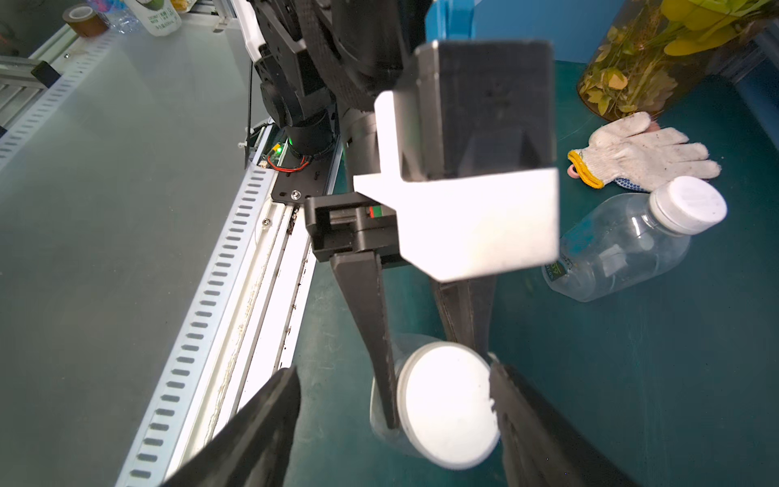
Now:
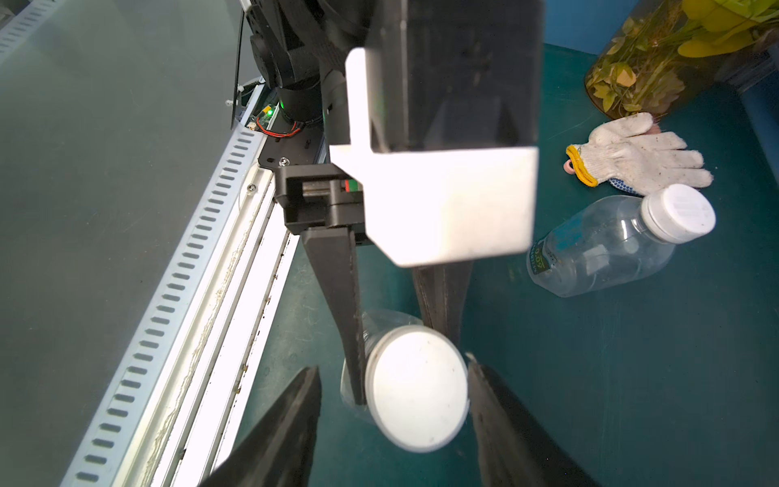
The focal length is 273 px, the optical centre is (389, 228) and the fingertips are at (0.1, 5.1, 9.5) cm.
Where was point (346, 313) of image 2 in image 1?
[376, 335]
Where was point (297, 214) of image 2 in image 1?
[323, 241]
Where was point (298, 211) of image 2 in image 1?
[324, 239]
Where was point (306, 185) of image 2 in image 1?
[332, 214]
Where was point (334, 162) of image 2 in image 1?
[358, 191]
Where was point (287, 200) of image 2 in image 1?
[316, 228]
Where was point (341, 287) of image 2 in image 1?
[369, 309]
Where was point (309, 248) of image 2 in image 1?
[339, 272]
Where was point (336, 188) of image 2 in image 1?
[362, 214]
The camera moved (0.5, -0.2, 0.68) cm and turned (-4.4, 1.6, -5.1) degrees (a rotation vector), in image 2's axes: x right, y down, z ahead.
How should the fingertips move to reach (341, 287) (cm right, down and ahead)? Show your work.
Match in image 1: (369, 309)
Lens distortion: small, but non-square pixels can throw off triangulation
Depth by eye ≈ 12.3 cm
Right of the camera ≈ -2.2 cm
Down from the camera ≈ 2.5 cm
From the fingertips = (right, down, depth) - fingertips = (-2.2, 2.5, 12.3) - (0.1, 5.1, 9.5) = (-2.3, -2.6, 2.8) cm
Between the fingers? no
